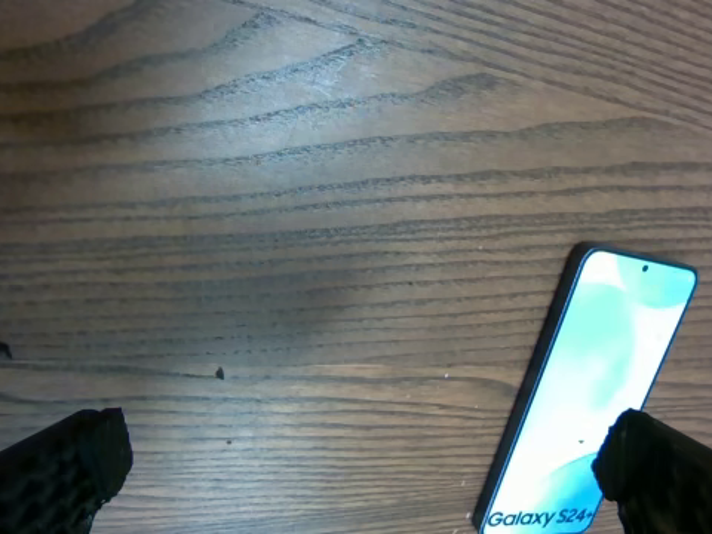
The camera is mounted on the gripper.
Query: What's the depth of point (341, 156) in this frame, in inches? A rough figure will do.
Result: approximately 7 inches
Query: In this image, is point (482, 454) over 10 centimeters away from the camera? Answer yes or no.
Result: yes
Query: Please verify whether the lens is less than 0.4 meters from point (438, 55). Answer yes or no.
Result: yes
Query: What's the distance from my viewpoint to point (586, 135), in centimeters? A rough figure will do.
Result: approximately 20 centimeters
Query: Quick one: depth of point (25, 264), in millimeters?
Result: approximately 144 millimeters
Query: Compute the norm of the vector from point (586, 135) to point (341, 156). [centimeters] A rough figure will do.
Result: approximately 11 centimeters
